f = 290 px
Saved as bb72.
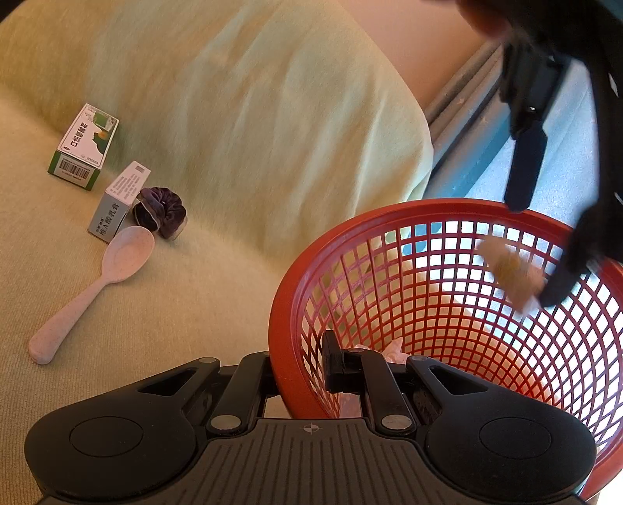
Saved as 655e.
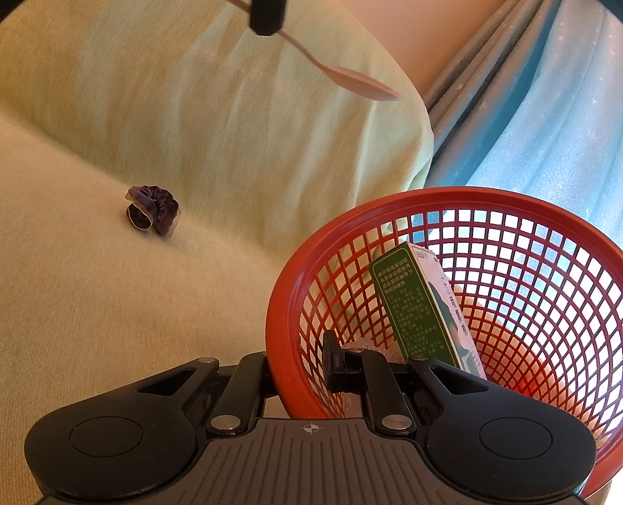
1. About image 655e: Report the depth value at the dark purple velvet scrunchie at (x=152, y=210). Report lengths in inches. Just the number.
11.2
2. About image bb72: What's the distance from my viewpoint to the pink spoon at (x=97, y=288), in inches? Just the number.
7.4
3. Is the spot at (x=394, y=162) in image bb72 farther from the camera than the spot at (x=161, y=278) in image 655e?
yes
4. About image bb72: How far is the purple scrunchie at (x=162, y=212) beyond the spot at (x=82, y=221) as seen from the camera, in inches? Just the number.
2.7
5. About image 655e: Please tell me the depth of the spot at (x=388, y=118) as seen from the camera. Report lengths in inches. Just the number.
17.5
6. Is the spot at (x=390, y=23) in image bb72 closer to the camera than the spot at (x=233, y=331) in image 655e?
no
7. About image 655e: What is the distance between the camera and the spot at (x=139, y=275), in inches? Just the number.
10.0
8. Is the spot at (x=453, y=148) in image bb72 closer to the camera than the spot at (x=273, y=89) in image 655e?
no
